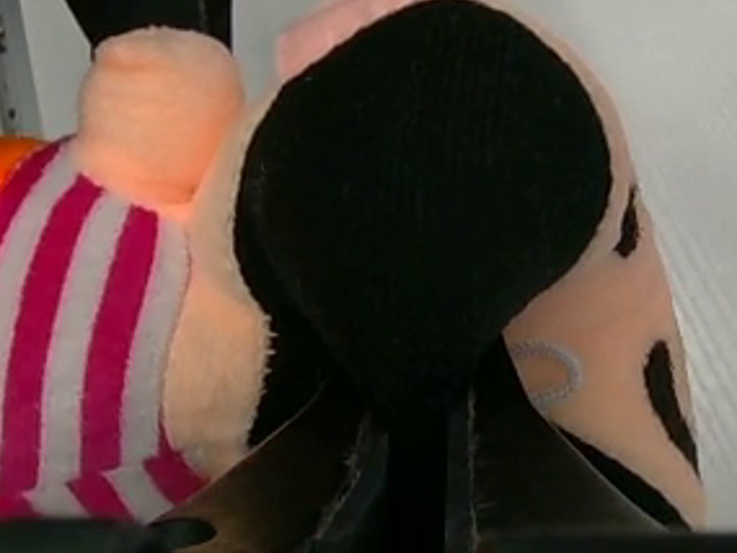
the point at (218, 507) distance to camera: 8.4 cm.
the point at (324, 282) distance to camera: 12.4 cm.
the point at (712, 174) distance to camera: 34.5 cm.
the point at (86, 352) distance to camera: 15.8 cm.
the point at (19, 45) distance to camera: 45.4 cm.
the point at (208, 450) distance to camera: 15.7 cm.
